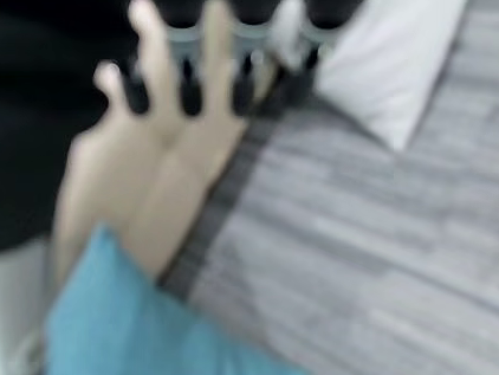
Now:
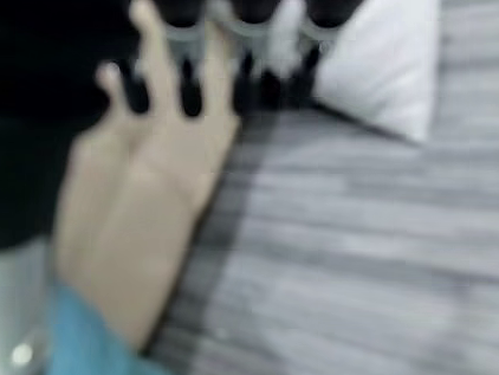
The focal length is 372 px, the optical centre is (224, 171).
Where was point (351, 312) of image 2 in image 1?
[305, 272]
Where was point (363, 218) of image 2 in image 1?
[334, 204]
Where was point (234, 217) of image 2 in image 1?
[240, 184]
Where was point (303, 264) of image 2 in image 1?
[281, 230]
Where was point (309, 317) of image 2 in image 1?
[276, 269]
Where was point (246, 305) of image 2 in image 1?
[235, 252]
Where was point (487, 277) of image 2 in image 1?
[404, 268]
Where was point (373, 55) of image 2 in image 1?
[370, 77]
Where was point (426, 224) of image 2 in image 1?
[377, 219]
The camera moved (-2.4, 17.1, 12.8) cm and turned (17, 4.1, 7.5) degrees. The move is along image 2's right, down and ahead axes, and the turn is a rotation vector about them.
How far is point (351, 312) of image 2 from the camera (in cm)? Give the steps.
Match in image 1: (305, 272)
Lens distortion: small
Without the rotation = (305, 272) rotated by (-17, -4.1, -7.5) degrees = (308, 390)
Disparity in y = 390 - 312 = 78 px
Pixels from centre = 390 - 171 = 219 px
Depth = (focal length * move down - pixels from centre * move ahead) / disparity = (372 * 17.1 - 219 * 12.8) / 78 = (6361.2 - 2803.2) / 78 = 3558 / 78 = 45.6 cm
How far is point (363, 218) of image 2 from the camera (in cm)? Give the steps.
Match in image 1: (334, 204)
Lens distortion: small
Without the rotation = (334, 204) rotated by (-17, -4.1, -7.5) degrees = (323, 305)
Disparity in y = 305 - 218 = 87 px
Pixels from centre = 305 - 171 = 134 px
Depth = (focal length * move down - pixels from centre * move ahead) / disparity = (372 * 17.1 - 134 * 12.8) / 87 = (6361.2 - 1715.2) / 87 = 4646 / 87 = 53.4 cm
